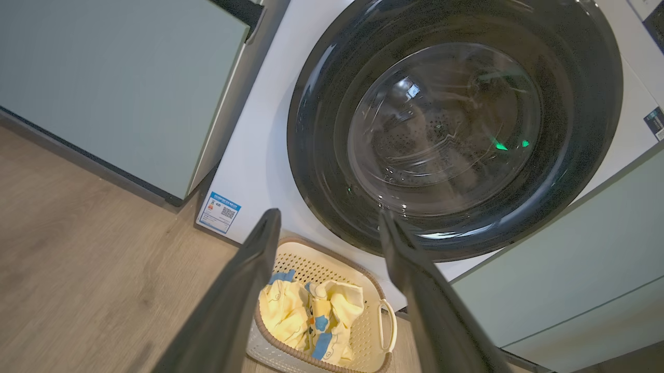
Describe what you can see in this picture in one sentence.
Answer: A white front-loading washing machine with a large dark round door stands between pale greenish cabinet panels, with a light-coloured basket of yellow, white and blue cloth on the wood-look floor in front of it and two dark gripper fingers in the foreground.
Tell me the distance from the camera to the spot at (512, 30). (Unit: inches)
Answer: 12 in
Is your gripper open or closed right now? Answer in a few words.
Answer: It is open.
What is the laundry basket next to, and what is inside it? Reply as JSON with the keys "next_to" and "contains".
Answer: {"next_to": "washing machine", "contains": "yellow, white and blue cloth items"}
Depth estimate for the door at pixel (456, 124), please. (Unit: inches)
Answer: 16 in
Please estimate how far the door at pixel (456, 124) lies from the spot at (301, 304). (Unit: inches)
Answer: 18 in
